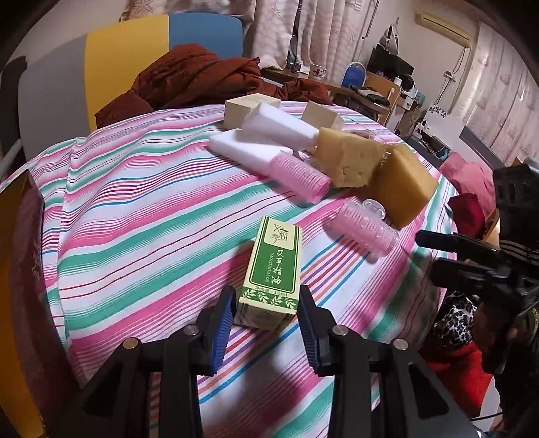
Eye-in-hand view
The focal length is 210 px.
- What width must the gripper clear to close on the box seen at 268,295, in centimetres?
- 2.8 cm.
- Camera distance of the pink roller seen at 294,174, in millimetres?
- 202 mm.
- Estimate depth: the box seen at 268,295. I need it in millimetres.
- 99 mm.
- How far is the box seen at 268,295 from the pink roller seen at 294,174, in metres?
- 0.140 m.
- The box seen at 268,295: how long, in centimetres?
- 6.7 cm.
